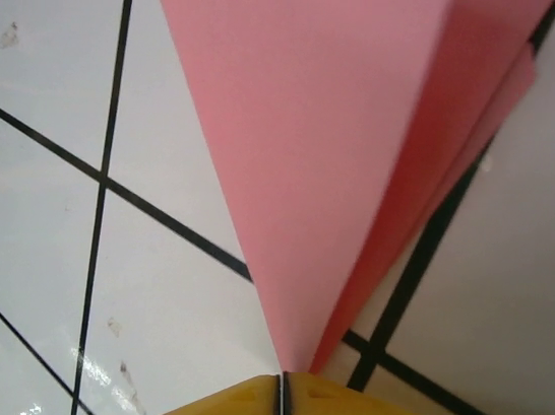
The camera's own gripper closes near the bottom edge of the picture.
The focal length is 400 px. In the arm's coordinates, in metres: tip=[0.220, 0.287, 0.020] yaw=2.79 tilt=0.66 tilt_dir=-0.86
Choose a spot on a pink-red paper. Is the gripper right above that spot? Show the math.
Pink-red paper: pixel (325, 97)
Spot straight below the gripper: (304, 377)
Gap right in the image ≈ 0.009 m
Gap up in the image ≈ 0.065 m
Image right, in the arm's axes = (cos(yaw), sin(yaw)) = (cos(2.79), sin(2.79)) = (-0.939, 0.344)
Image up, in the arm's axes = (-sin(yaw), cos(yaw)) = (-0.344, -0.939)
Move = gap right × image right + gap up × image up = 0.009 × (-0.939, 0.344) + 0.065 × (-0.344, -0.939) = (-0.031, -0.058) m
Target = tip + move = (0.220, 0.287) + (-0.031, -0.058) = (0.189, 0.229) m
Distance to move = √((-0.031)² + (-0.058)²) = 0.066 m
Lined up (within 0.02 m)? 0.066 ≥ 0.02, so no
